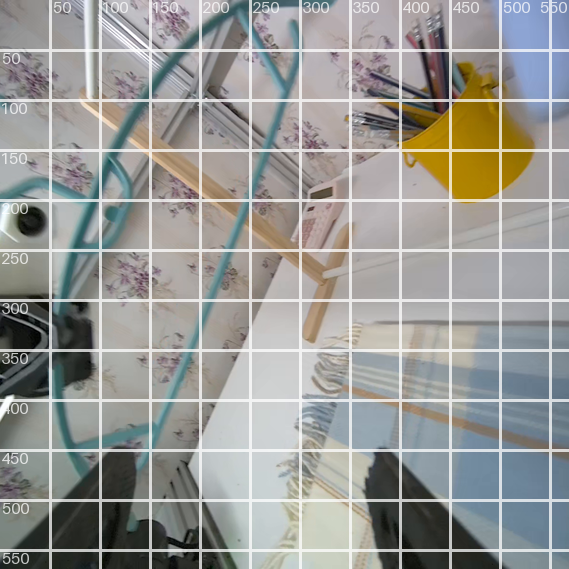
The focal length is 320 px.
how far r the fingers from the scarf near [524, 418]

Approx. 25 cm

